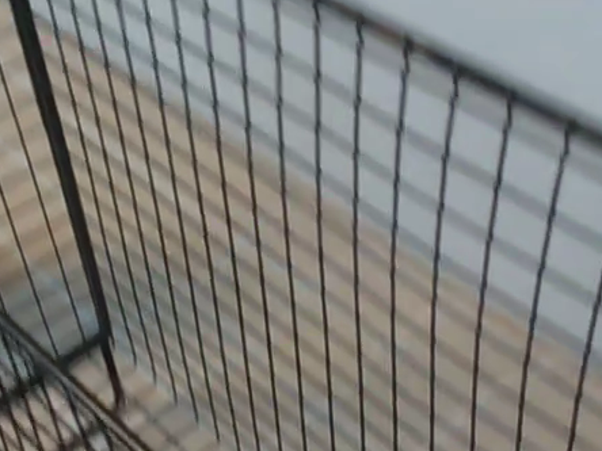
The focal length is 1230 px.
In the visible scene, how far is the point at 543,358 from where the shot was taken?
52.8 cm

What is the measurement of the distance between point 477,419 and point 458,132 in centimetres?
11.9

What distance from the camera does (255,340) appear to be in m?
0.558

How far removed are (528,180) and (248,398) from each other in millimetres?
148

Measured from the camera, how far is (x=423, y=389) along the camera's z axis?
20.57 inches

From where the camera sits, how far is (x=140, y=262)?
2.001ft

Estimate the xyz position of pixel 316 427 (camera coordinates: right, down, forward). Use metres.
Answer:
(0.007, 0.085, 0.512)

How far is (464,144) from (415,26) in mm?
53

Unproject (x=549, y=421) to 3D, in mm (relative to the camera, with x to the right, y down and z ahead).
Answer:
(99, 79, 496)

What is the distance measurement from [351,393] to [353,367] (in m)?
0.015

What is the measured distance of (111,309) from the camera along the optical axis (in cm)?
58.2

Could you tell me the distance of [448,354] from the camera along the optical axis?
21.02 inches

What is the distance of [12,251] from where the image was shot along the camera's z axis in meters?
0.624

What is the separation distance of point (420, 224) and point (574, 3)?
0.170 metres

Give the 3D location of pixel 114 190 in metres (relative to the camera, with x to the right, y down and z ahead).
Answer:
(-0.101, -0.019, 0.664)

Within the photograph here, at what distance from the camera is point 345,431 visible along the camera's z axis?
506 millimetres

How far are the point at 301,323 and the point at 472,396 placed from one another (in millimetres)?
92

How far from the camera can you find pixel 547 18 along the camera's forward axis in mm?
451
